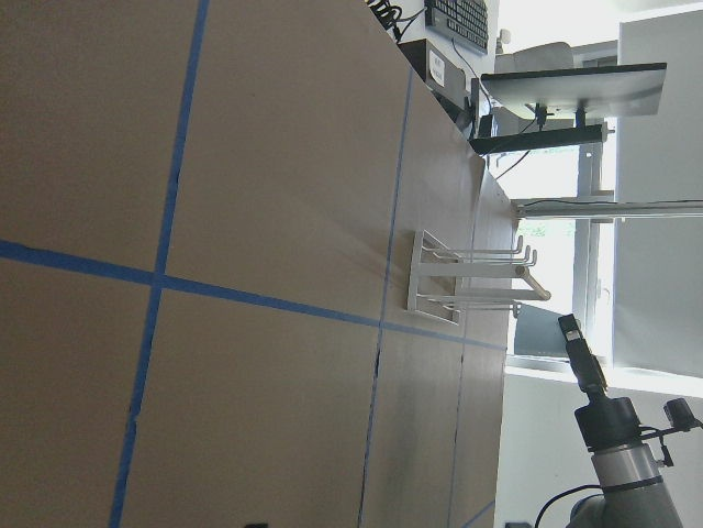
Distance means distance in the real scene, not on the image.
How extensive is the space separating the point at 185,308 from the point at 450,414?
0.729 metres

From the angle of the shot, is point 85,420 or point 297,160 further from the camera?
point 297,160

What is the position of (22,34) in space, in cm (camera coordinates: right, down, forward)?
(-19.5, -13.7, 29.9)

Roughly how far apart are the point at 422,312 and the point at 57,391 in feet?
1.964

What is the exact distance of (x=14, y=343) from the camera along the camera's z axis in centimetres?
30.1

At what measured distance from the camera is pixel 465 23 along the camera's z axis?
1264mm

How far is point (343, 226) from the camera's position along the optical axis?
62.5cm

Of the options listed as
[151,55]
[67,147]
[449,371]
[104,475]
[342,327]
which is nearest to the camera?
[67,147]

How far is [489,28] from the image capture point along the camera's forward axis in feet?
5.000

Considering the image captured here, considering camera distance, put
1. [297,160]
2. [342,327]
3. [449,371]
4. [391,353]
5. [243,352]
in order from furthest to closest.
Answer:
[449,371]
[391,353]
[342,327]
[297,160]
[243,352]

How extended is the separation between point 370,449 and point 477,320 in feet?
1.743

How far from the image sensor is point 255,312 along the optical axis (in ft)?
1.606

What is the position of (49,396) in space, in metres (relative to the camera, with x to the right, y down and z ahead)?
(-0.190, 0.081, 0.320)

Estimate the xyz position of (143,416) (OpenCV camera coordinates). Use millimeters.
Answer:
(-156, 112, 382)

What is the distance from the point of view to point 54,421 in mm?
323

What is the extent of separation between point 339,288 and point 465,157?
1.754 ft

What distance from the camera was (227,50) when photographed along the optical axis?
1.466ft

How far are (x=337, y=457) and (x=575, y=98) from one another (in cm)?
89.0

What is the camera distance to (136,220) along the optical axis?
0.372m

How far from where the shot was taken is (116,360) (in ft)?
1.185

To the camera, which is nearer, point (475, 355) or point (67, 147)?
point (67, 147)

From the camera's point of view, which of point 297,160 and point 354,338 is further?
point 354,338

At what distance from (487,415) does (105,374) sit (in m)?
1.067
